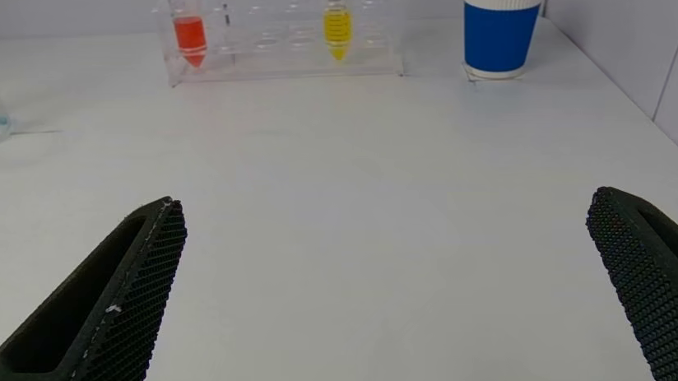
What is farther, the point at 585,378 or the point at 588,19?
the point at 588,19

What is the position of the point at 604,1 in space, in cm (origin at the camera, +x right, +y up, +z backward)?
(25.8, 18.3, -53.0)

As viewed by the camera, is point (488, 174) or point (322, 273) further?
point (488, 174)

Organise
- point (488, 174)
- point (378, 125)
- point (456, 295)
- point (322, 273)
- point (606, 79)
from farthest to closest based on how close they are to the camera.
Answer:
point (606, 79) → point (378, 125) → point (488, 174) → point (322, 273) → point (456, 295)

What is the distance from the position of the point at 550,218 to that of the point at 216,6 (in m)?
0.487

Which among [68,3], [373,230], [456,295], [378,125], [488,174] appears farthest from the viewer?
[68,3]

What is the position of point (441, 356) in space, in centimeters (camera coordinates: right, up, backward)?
(5.1, -8.2, -25.9)

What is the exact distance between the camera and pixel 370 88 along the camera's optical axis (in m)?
0.524

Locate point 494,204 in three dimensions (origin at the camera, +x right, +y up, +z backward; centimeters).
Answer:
(10.5, -1.0, -36.1)

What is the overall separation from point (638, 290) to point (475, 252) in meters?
0.223

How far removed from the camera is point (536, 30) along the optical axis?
2.076 feet

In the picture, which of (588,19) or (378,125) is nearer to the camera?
(378,125)

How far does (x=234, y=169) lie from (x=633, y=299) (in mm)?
341

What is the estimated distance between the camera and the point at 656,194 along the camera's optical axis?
36.3 centimetres

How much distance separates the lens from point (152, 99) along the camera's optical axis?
52.6 centimetres

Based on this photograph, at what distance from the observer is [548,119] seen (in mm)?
455

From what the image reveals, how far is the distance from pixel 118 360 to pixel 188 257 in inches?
9.86

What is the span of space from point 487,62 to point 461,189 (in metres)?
0.193

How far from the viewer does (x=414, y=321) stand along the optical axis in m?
0.279

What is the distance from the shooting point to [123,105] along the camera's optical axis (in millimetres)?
518

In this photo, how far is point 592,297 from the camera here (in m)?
0.286

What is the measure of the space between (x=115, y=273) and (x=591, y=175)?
36.4 centimetres

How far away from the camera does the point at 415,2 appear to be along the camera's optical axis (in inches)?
26.84
